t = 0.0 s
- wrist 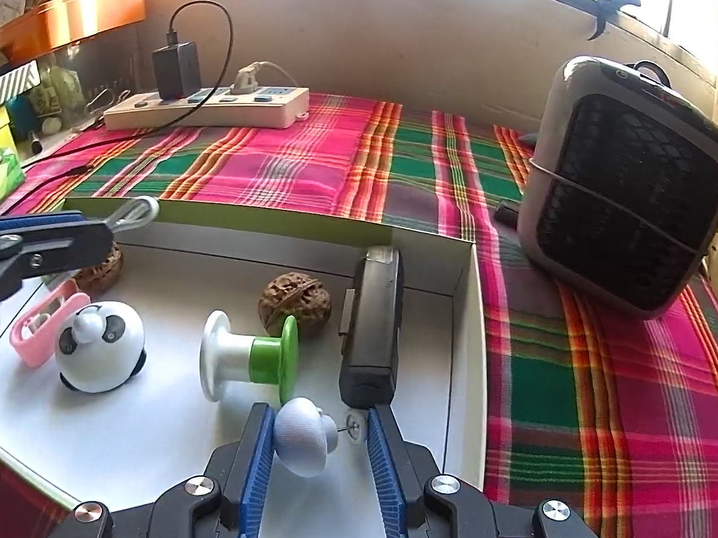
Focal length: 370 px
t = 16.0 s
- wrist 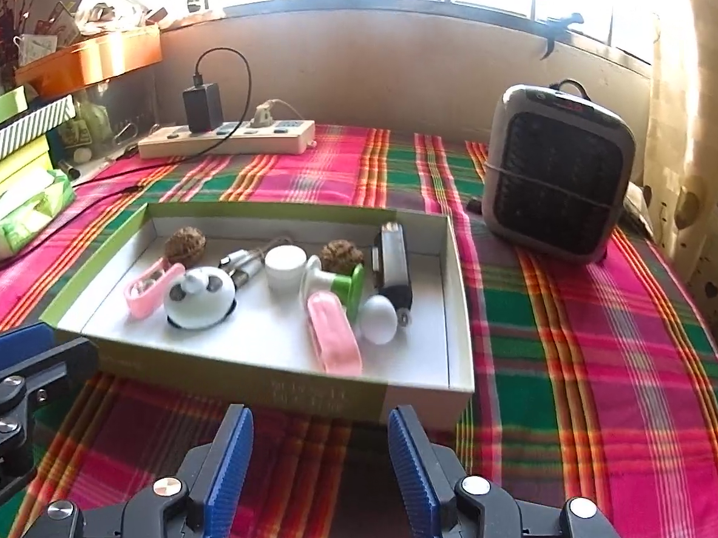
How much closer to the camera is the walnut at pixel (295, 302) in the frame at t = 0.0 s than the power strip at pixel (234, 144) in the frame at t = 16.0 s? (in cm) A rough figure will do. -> 29 cm
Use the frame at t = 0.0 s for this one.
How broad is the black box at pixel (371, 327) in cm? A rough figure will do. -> 2 cm
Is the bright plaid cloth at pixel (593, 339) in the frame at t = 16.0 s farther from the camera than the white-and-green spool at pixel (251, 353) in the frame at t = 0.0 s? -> yes
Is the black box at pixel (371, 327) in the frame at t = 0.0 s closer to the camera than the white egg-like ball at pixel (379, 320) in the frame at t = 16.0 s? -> yes
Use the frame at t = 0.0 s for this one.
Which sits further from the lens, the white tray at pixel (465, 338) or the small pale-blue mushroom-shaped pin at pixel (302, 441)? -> the white tray
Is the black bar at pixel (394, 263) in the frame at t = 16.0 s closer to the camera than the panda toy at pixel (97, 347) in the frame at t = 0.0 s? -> no
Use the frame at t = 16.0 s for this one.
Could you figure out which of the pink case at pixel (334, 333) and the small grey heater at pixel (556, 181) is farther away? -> the small grey heater
